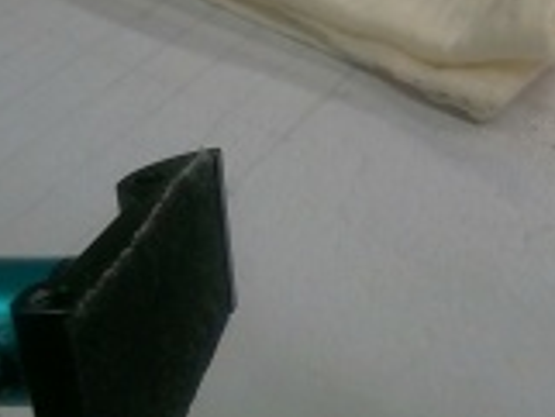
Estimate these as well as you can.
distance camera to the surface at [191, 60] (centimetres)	24.0
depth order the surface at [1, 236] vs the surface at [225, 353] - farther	surface at [1, 236]
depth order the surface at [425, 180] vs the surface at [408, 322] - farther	surface at [425, 180]
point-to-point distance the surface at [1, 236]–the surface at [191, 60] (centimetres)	7.7
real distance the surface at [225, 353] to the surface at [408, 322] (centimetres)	4.0
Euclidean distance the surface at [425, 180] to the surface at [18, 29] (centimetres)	14.9
